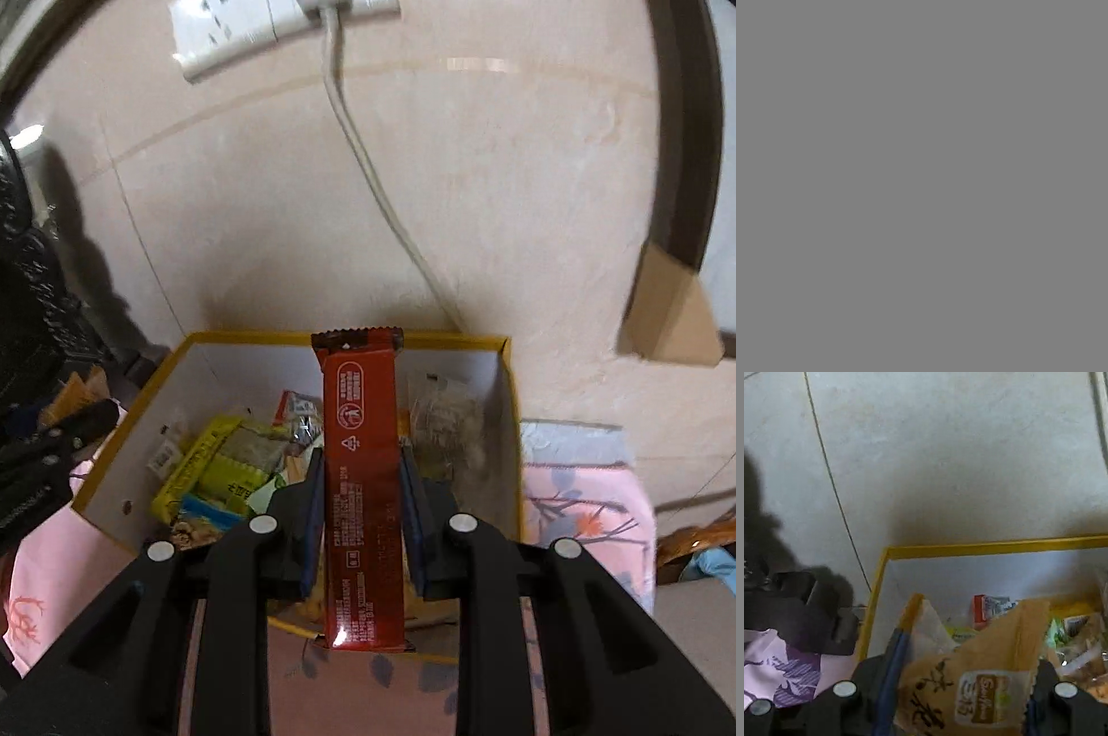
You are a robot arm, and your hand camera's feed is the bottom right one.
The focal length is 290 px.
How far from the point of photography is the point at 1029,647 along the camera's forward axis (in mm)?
84

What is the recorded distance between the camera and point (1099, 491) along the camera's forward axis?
0.258m

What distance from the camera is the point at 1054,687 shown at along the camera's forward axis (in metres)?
0.075

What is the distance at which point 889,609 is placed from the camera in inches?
11.31

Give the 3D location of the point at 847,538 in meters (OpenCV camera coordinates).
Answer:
(-0.092, -0.018, 0.330)

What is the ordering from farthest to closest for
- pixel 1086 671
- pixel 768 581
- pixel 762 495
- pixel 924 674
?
pixel 762 495
pixel 768 581
pixel 1086 671
pixel 924 674

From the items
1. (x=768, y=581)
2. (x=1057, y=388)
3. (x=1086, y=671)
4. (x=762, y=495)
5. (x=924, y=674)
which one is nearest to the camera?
(x=924, y=674)

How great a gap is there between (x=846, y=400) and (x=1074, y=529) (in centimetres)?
26.7

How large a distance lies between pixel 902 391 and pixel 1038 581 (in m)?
0.245

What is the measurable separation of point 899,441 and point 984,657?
216 mm

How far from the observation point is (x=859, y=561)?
355 millimetres

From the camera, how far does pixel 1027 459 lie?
0.249 meters

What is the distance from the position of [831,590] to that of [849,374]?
221 millimetres

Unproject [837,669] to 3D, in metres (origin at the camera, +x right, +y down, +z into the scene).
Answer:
(-0.111, 0.141, 0.329)

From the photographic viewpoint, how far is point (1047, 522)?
0.953 ft

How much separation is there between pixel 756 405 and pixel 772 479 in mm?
86

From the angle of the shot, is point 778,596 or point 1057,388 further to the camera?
point 778,596

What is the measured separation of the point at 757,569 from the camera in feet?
0.862

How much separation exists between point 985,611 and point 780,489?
10.76 inches

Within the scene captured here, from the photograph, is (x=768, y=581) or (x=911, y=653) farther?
(x=768, y=581)

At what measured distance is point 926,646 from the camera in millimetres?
118

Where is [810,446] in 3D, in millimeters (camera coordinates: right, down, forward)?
(-116, -106, 259)

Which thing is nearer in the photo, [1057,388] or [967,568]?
[1057,388]
